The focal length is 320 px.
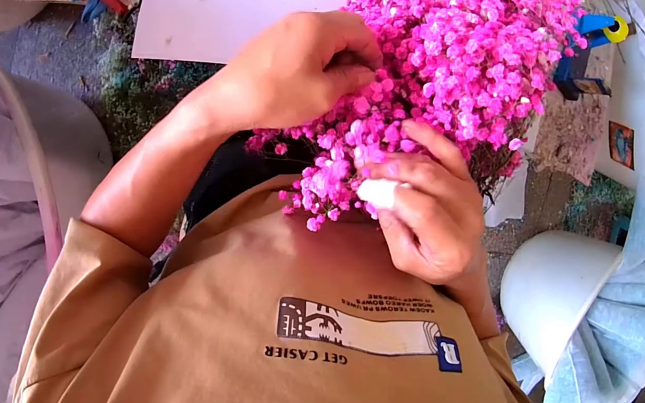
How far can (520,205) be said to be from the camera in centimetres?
131.1

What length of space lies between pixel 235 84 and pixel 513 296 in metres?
1.50

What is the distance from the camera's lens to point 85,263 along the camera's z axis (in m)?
0.20

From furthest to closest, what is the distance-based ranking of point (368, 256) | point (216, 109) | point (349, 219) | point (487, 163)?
point (487, 163)
point (349, 219)
point (368, 256)
point (216, 109)

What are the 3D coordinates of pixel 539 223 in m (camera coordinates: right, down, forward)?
(1.148, 0.121, 1.423)

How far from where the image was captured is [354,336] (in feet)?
0.64

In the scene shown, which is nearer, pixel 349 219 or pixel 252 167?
pixel 349 219

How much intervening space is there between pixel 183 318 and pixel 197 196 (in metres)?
0.23

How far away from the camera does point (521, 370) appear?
176.5 centimetres

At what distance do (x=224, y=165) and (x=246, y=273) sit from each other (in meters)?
0.18

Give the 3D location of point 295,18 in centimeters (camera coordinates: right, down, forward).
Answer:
(-1.6, -11.5, 18.0)

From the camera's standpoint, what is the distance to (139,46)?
322 mm

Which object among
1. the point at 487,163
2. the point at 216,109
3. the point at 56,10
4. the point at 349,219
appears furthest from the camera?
the point at 56,10

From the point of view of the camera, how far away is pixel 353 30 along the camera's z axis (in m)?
0.20

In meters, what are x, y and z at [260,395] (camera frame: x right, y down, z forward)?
(-0.032, 0.104, 0.147)

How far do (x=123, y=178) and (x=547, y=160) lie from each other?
0.68 metres

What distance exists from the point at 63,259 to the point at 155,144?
0.13 meters

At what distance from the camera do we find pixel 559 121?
50.2 centimetres

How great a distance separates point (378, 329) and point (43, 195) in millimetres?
552

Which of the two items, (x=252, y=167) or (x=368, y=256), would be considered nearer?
(x=368, y=256)

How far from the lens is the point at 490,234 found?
1.33 meters

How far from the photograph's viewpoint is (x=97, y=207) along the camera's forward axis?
0.765 ft

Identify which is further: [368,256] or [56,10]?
[56,10]
